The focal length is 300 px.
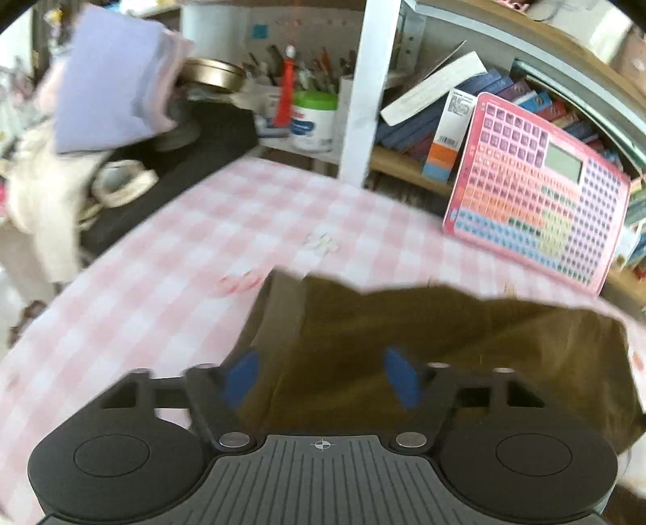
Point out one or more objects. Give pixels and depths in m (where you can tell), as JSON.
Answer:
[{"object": "dark olive-brown corduroy garment", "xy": [444, 347]}, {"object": "bench", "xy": [169, 275], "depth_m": 0.278}]

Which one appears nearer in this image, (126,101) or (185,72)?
(126,101)

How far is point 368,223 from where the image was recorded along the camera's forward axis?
378mm

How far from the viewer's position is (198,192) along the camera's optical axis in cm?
38.5

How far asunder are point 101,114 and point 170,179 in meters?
0.142

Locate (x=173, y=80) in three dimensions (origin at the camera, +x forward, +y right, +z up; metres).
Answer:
(0.301, -0.200, 0.265)

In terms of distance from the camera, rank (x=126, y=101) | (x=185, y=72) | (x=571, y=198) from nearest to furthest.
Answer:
(x=126, y=101) < (x=571, y=198) < (x=185, y=72)

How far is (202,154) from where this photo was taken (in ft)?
1.266

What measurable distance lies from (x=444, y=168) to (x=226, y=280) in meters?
0.334

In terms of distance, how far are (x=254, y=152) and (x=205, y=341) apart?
384 mm

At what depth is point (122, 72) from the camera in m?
0.261

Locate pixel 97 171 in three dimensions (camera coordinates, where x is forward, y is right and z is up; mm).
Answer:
(311, -313, 149)

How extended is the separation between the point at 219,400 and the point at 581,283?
1.683ft

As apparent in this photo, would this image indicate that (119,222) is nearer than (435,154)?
Yes

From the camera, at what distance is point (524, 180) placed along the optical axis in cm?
33.2

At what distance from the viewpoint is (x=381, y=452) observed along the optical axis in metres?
0.055

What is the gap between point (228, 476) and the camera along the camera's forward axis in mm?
47

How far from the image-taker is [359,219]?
38.3 centimetres
